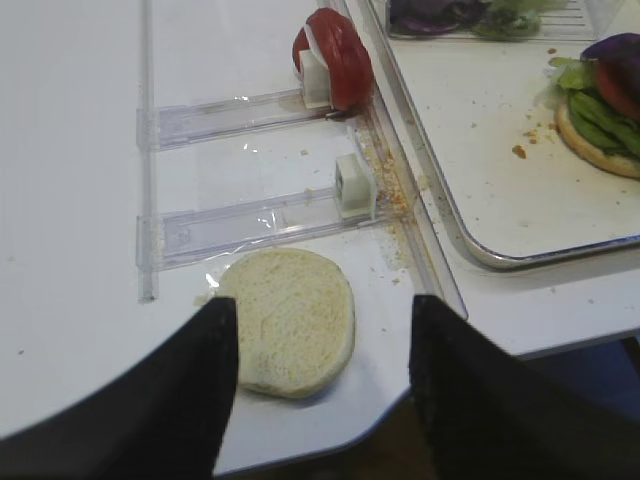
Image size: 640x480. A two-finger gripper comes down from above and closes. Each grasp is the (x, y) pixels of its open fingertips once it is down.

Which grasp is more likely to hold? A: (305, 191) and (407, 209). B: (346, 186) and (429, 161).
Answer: A

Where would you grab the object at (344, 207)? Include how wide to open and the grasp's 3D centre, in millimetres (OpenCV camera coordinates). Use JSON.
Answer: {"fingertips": [[323, 208], [383, 189]], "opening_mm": 42, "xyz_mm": [22, -12, 320]}

